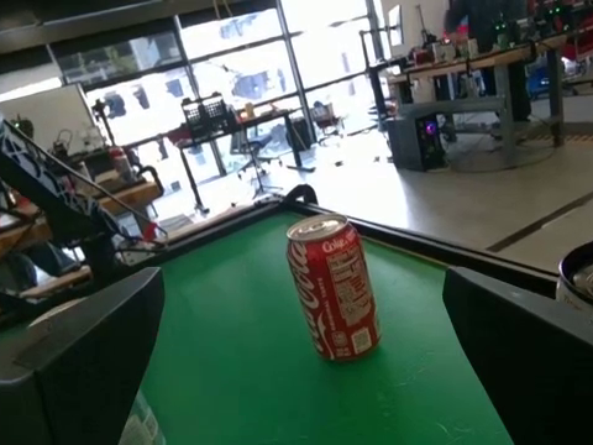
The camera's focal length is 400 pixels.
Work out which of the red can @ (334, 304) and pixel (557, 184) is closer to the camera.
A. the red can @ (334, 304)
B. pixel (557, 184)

A

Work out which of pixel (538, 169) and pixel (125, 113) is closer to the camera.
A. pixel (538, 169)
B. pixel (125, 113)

A

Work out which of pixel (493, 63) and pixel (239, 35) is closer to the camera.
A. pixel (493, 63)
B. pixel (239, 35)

A

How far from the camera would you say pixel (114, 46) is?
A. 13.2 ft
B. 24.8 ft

A

